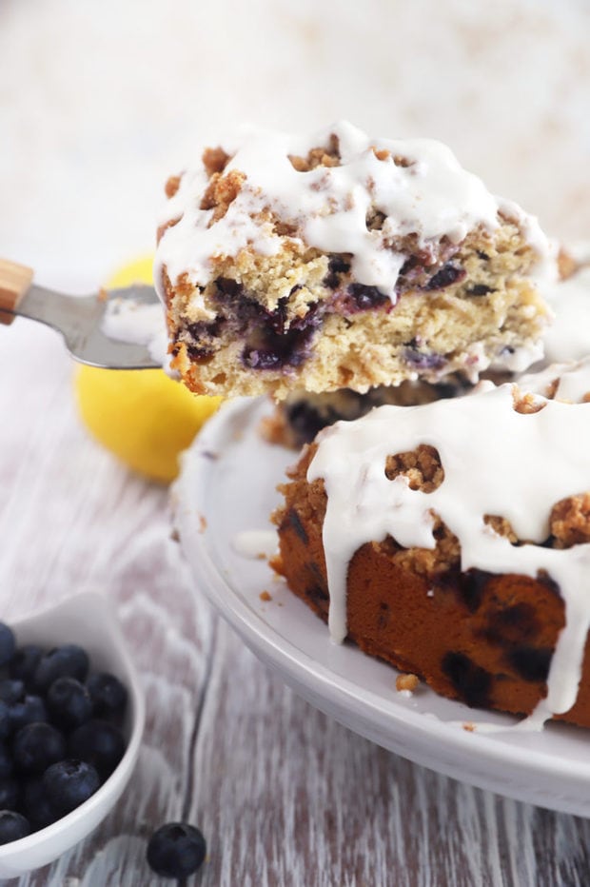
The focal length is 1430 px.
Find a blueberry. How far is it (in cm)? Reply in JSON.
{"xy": [176, 850], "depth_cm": 34.0}
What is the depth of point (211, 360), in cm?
35.9
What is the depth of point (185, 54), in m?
0.655
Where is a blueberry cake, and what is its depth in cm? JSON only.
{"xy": [343, 266], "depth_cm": 35.5}
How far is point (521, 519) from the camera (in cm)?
31.1
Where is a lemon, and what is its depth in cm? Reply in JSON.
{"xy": [141, 406], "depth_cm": 47.6}
